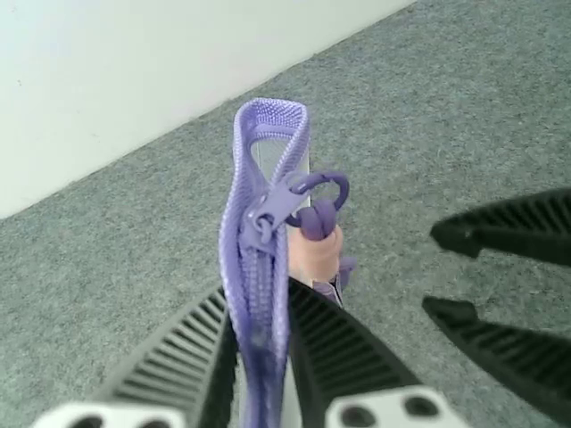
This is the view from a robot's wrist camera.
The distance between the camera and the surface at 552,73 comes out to 49.7 centimeters.
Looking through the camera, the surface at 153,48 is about 45.1 centimeters away.
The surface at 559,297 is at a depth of 33.7 centimeters.
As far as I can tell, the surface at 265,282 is 11.5 centimeters from the camera.
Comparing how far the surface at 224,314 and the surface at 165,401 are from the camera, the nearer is the surface at 165,401.
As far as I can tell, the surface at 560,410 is 9.3 centimeters from the camera.
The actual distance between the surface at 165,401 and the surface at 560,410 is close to 9.0 centimeters.
